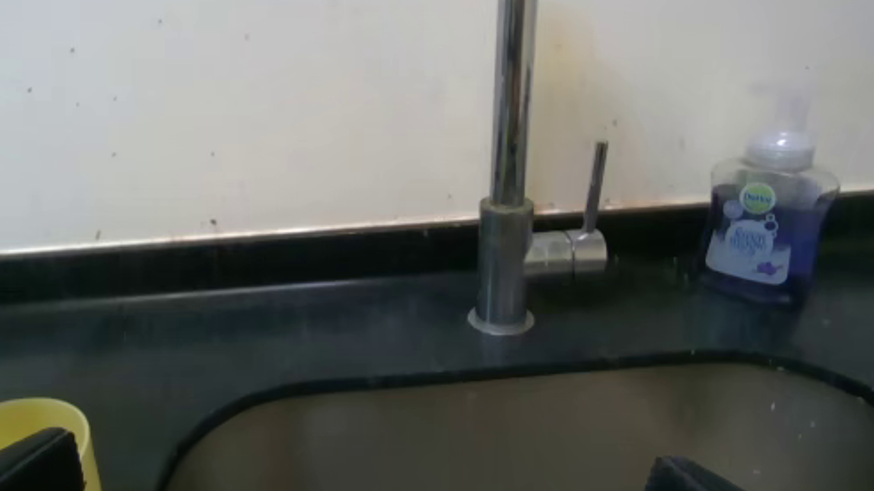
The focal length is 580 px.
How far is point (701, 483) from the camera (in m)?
0.08
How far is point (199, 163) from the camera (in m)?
0.47
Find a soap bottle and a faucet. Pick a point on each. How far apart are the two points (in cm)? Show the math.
Soap bottle: pixel (772, 194), depth: about 42.6 cm
Faucet: pixel (518, 254), depth: about 41.4 cm
Offset in the image plane: about 19.7 cm
Depth offset = 42.6 - 41.4 = 1.2 cm
Total distance = sqrt(offset in the image plane^2 + depth offset^2) = sqrt(19.7^2 + 1.2^2) = 19.7 cm
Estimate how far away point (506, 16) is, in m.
0.36
